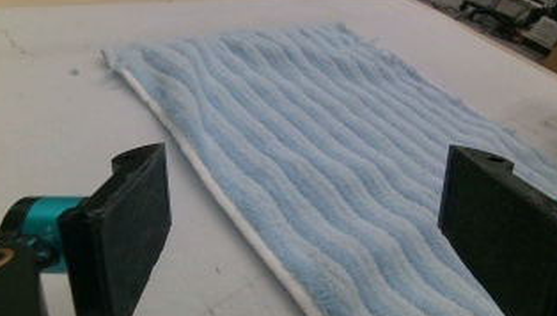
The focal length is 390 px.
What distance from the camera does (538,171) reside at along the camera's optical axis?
0.298 m

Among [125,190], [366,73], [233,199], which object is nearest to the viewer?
[125,190]

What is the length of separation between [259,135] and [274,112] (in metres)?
0.030

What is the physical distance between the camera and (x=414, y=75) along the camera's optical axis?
36.9 centimetres

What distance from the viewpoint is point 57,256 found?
7.0cm

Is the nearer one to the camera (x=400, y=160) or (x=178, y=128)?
(x=178, y=128)

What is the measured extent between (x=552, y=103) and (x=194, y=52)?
1.251 feet

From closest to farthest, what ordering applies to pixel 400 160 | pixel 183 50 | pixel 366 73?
pixel 400 160 → pixel 183 50 → pixel 366 73

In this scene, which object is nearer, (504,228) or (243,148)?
(504,228)

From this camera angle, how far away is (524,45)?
3.067 meters

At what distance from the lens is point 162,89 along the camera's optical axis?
0.245m

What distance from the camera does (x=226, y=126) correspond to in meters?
0.234

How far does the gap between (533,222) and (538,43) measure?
3653 millimetres

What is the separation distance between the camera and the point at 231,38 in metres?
0.324

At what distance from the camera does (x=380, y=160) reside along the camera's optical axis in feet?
0.829

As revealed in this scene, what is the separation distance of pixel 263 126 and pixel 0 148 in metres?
0.140

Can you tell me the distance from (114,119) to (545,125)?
382mm

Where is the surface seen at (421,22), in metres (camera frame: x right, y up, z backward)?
(0.191, 0.182, -0.516)

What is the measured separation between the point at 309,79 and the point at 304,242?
16.3 centimetres

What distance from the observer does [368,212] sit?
0.213m

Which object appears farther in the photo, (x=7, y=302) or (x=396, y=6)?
(x=396, y=6)

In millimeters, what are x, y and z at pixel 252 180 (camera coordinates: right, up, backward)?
(-14, -12, -207)

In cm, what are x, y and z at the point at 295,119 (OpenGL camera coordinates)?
(1.1, 2.6, -26.1)
